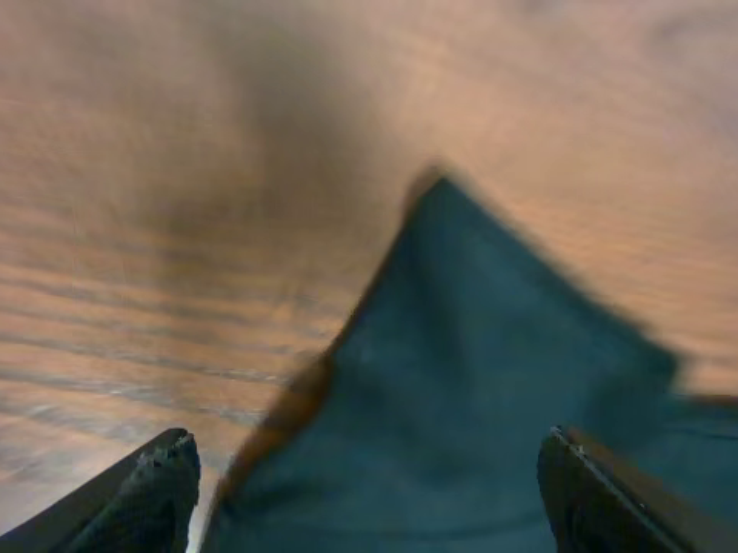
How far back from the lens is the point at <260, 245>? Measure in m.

The camera is 0.20m from the point at <260, 245>.

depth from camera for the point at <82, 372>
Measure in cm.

18cm.

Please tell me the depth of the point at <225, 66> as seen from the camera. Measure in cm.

Approximately 21cm.

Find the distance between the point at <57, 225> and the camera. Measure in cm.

18cm, roughly.

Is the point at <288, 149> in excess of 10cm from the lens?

yes

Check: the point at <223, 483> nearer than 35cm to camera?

yes

